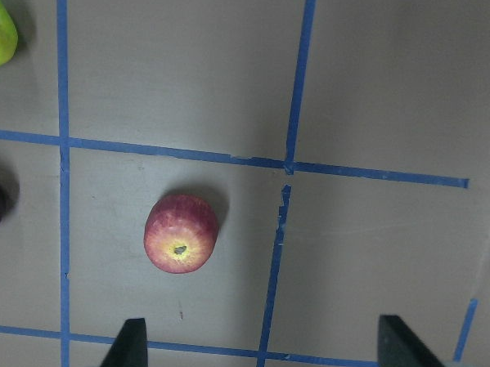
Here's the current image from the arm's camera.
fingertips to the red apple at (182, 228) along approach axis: 7.8 in.
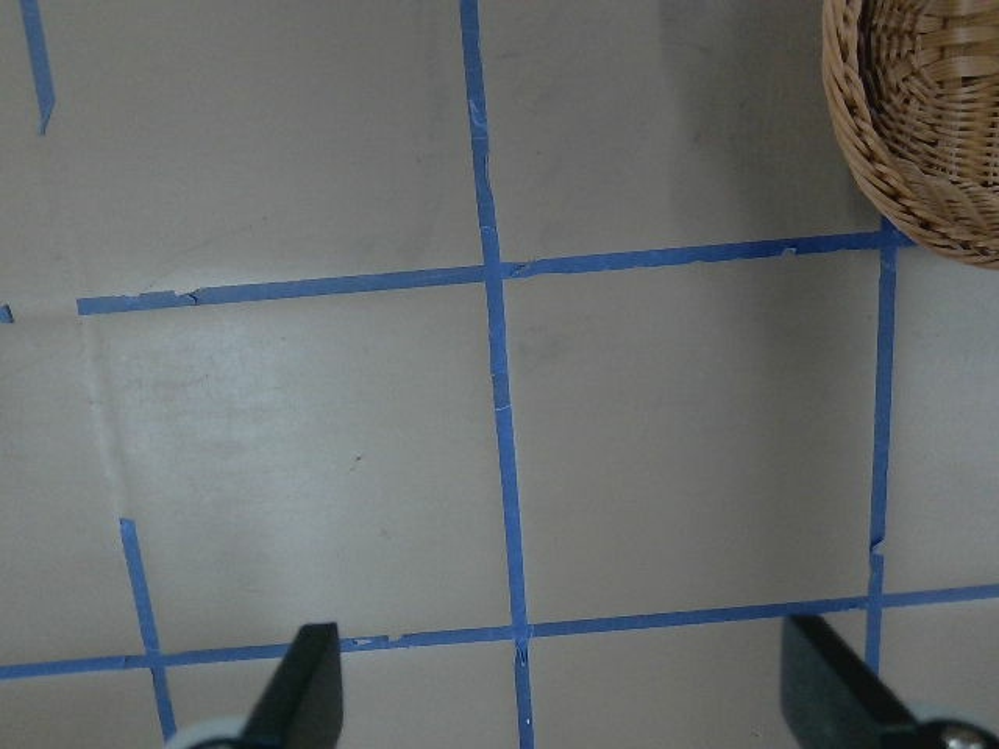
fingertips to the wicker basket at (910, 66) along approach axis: 10.3 in.
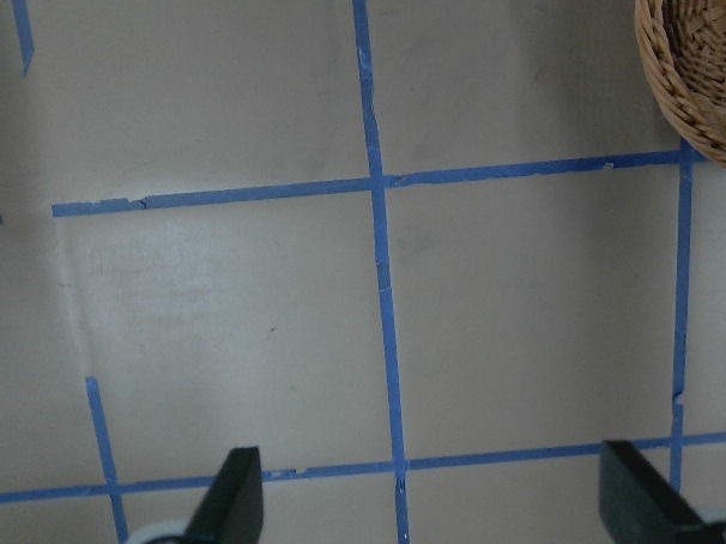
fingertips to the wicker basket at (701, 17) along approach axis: 10.0 in.
